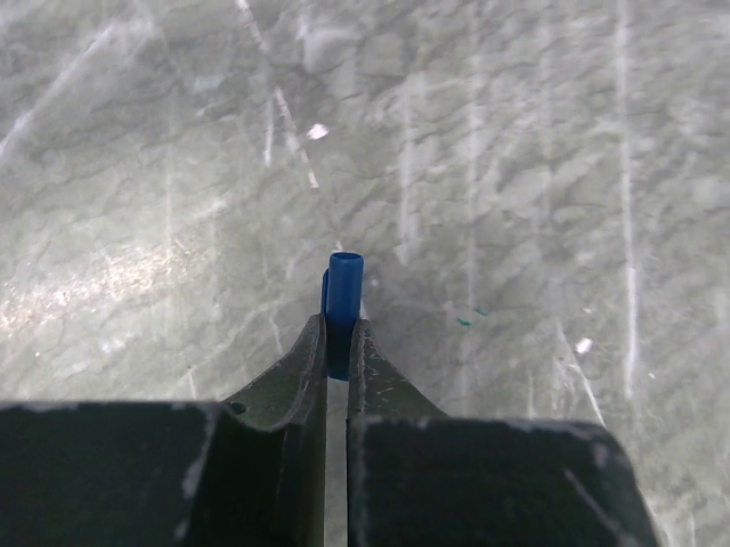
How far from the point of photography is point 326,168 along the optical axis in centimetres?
17.0

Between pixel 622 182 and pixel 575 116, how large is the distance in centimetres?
3.7

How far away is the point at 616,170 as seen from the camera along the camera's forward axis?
0.655 feet

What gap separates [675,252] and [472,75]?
12.5 cm

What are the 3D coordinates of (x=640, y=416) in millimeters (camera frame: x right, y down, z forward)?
(123, 62, 197)

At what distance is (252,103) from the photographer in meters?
0.17

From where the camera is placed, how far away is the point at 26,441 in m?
0.03

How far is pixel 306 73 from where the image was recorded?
170 mm

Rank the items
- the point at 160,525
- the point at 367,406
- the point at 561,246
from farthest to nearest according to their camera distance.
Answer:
1. the point at 561,246
2. the point at 367,406
3. the point at 160,525

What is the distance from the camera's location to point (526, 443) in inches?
1.35

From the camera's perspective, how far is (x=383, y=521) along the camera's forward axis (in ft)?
0.11

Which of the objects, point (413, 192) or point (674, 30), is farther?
point (674, 30)

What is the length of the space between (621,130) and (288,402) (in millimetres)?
199

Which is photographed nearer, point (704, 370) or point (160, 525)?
point (160, 525)

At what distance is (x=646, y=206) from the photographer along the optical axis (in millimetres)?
202

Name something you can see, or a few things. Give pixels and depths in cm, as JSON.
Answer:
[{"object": "blue cap", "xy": [343, 279], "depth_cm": 13.9}]

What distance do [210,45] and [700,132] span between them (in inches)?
8.81

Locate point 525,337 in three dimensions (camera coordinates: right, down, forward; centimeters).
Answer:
(6.7, 2.6, 18.6)
